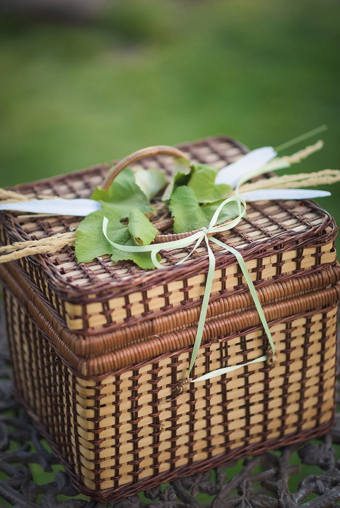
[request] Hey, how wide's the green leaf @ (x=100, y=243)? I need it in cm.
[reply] 8 cm
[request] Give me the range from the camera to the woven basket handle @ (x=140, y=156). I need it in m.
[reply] 1.06 m
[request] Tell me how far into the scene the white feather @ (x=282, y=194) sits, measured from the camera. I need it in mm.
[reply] 1070 mm
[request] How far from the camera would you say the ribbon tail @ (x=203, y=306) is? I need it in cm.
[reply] 95 cm
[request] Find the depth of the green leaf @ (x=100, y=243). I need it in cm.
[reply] 99 cm
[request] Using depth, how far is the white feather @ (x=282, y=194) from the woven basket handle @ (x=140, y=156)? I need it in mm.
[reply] 168 mm
